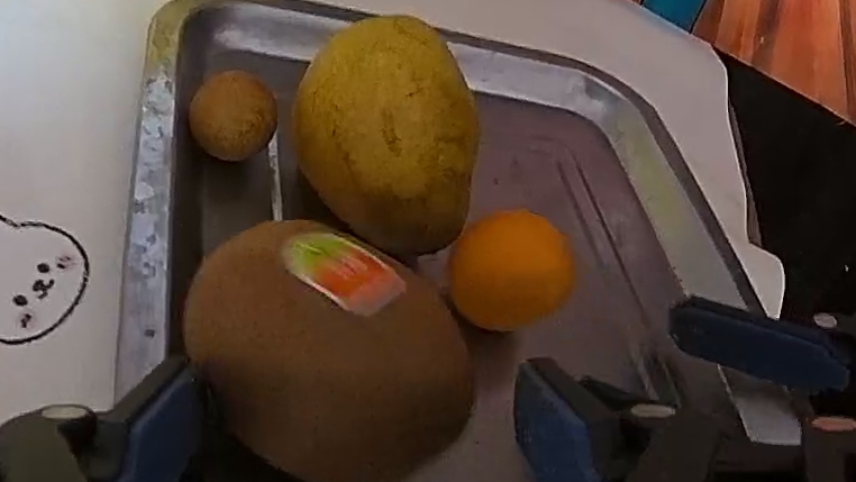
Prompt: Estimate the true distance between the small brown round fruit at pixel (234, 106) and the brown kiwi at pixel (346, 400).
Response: The distance of the small brown round fruit at pixel (234, 106) from the brown kiwi at pixel (346, 400) is about 0.119 m.

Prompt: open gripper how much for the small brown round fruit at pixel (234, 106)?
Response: The small brown round fruit at pixel (234, 106) has a width of 0.026 m.

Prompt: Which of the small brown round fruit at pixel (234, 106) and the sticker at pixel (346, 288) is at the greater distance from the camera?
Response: In this photo, of the small brown round fruit at pixel (234, 106) and the sticker at pixel (346, 288), the more distant one is the small brown round fruit.

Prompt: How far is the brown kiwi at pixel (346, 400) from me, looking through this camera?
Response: The camera sees the brown kiwi at pixel (346, 400) at a depth of 0.141 m.

